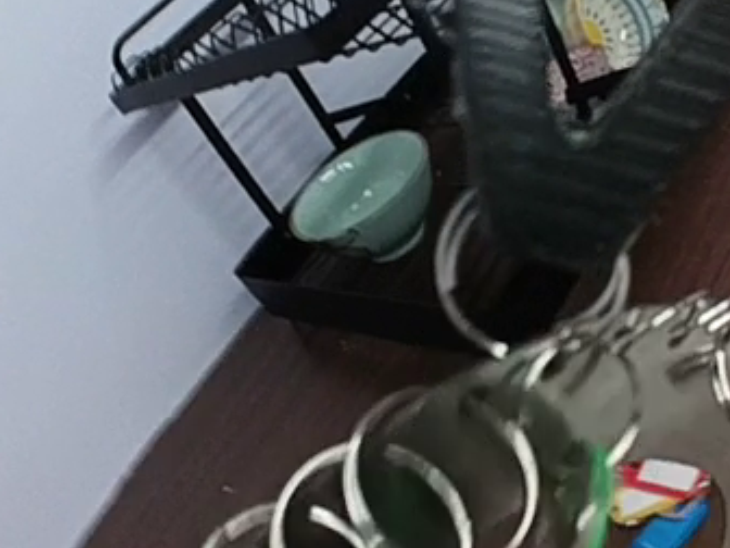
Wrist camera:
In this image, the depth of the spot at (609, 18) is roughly 0.585m.
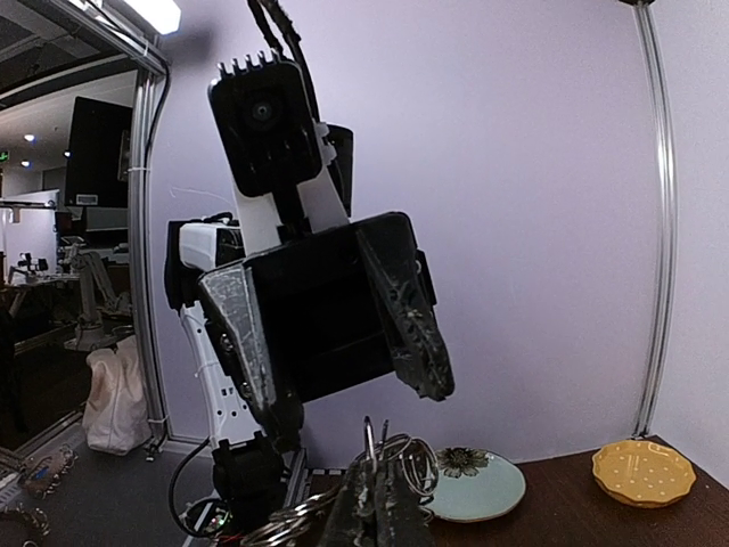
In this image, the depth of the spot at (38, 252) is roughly 2.887m.
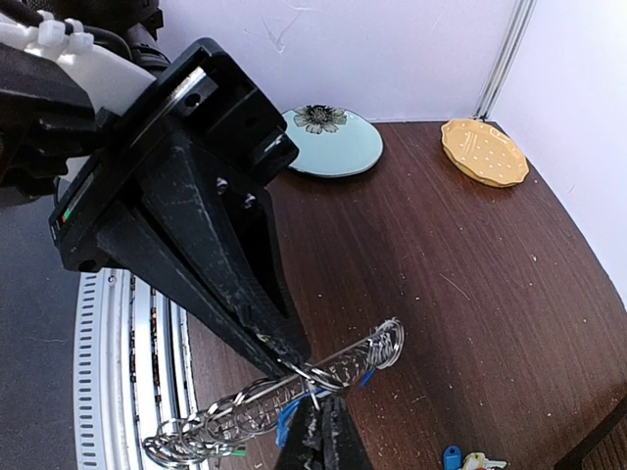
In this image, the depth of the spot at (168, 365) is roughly 0.330m.
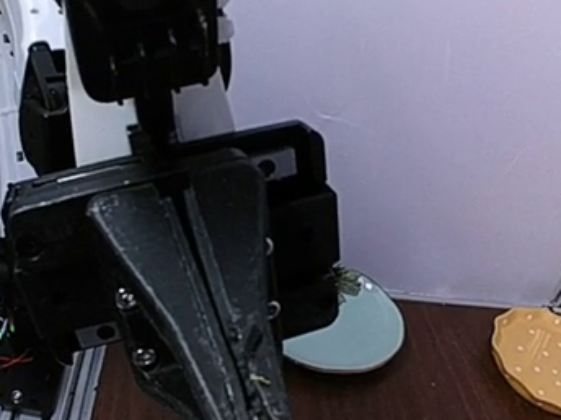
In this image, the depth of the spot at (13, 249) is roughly 0.139m.
